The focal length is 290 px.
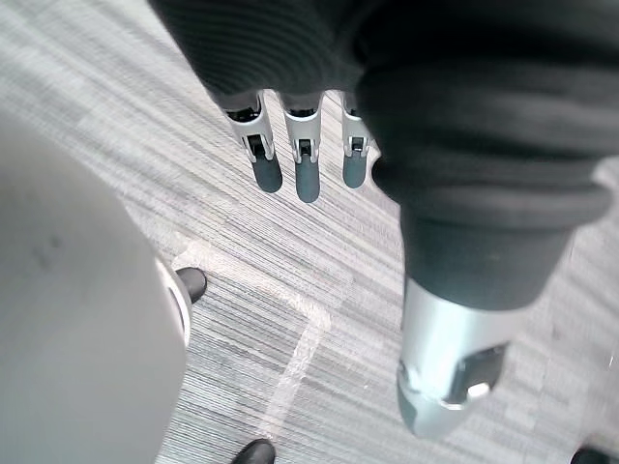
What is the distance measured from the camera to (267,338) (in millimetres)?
534

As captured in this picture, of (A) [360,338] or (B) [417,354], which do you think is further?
(A) [360,338]

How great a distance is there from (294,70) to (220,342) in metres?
0.52

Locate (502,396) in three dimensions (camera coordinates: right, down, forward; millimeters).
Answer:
(450, 380, 710)

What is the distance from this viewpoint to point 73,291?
13.0 cm

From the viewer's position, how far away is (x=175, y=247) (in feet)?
1.65

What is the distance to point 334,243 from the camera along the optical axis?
1.983 feet

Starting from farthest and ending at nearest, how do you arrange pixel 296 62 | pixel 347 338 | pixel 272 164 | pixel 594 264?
pixel 594 264 > pixel 347 338 > pixel 272 164 > pixel 296 62

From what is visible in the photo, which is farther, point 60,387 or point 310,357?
point 310,357

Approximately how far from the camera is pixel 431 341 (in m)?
0.07

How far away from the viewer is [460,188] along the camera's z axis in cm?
4.9

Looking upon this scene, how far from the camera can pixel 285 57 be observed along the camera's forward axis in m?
0.07

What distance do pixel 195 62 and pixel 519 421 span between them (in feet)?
3.19

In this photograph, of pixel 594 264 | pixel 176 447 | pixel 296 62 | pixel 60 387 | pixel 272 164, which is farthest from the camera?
pixel 594 264

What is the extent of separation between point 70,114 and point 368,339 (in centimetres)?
67.2

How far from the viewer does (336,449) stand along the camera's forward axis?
0.55 m

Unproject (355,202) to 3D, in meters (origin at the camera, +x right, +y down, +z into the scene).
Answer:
(0.083, -0.084, 0.636)

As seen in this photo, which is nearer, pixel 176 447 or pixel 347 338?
pixel 176 447

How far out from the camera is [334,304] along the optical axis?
0.59 meters

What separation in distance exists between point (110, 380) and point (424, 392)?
0.14 metres

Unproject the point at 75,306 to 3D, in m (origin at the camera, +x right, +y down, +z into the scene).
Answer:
(-0.106, 0.029, 0.128)

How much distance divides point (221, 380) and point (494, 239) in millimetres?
546

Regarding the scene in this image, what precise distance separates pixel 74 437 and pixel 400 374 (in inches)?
5.43
